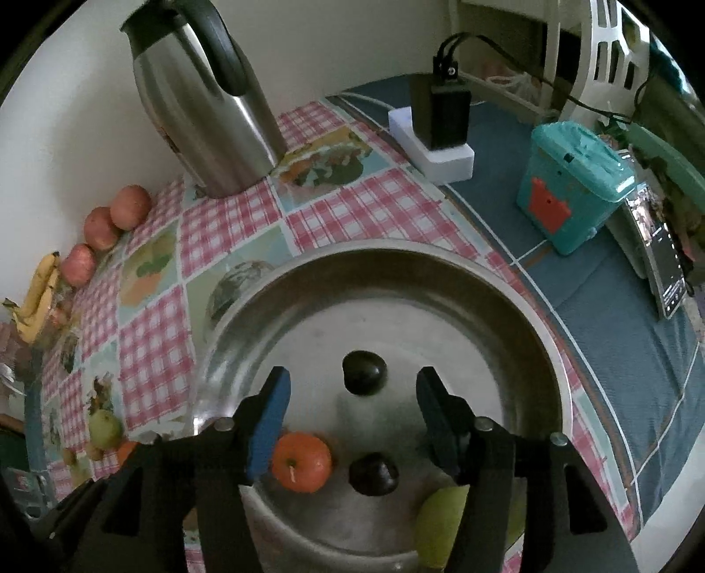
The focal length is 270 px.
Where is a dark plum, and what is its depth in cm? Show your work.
Location: (365, 373)
Opposite edges: (343, 373), (387, 373)
Size in pixels = 387 − 343 = 44 px
Physical size ≈ 2.5 cm
Distance from the camera = focal length × physical size / size in pixels = 270 × 2.5 / 44 = 15.3 cm
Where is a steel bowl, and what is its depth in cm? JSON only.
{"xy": [397, 258], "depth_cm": 16.3}
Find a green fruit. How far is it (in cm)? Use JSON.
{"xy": [441, 525], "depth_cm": 9.4}
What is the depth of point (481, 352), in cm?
15.1
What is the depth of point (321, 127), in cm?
29.5
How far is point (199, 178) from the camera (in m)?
0.25
